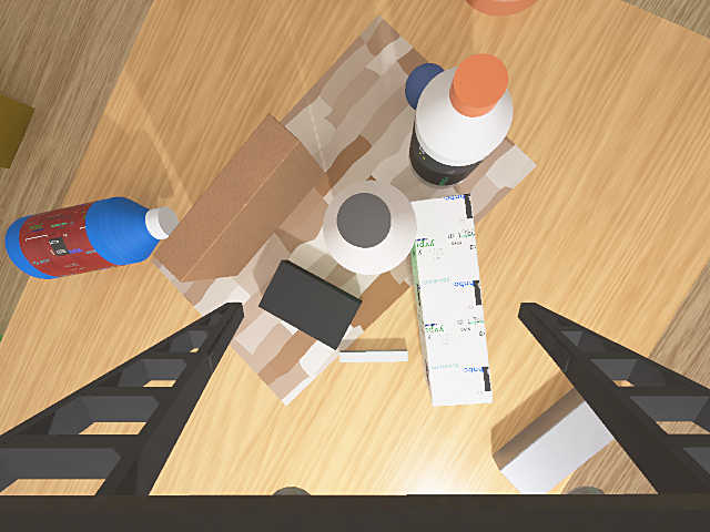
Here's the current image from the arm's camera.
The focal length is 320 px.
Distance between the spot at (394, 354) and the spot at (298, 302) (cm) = 10.8
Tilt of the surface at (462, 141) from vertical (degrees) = 36
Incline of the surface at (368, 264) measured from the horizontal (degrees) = 57
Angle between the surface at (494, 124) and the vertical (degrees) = 36
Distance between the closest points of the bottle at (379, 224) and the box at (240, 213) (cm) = 5.0
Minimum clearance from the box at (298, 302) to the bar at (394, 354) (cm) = 0.6
